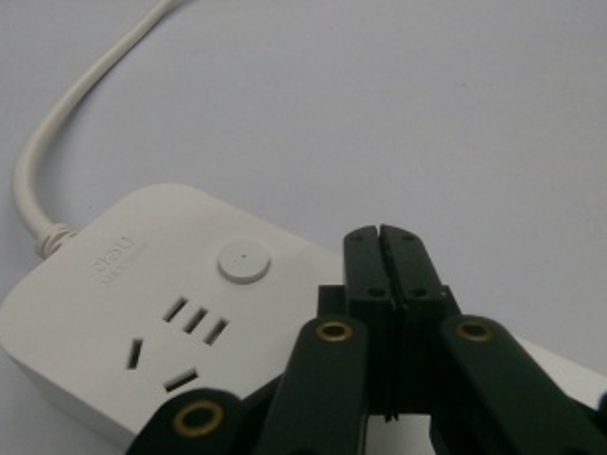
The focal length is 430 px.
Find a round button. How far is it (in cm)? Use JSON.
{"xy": [246, 258], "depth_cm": 12.2}
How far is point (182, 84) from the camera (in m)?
0.231
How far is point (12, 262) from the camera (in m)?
0.150
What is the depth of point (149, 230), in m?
0.126
